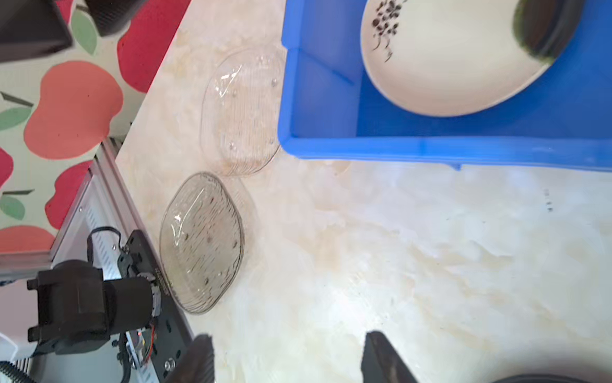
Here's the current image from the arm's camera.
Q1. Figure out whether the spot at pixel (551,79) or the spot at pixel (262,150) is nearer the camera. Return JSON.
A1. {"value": "spot at pixel (551,79)"}

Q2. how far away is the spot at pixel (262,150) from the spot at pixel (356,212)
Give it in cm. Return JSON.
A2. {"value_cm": 13.4}

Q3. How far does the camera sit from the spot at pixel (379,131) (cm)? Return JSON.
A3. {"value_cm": 30.9}

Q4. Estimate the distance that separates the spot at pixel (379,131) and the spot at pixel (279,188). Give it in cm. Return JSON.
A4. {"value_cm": 12.5}

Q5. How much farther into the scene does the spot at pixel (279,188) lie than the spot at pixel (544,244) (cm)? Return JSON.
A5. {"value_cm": 13.4}

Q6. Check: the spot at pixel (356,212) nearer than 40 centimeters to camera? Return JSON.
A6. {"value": true}

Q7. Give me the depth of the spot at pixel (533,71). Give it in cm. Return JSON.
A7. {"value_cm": 22.9}

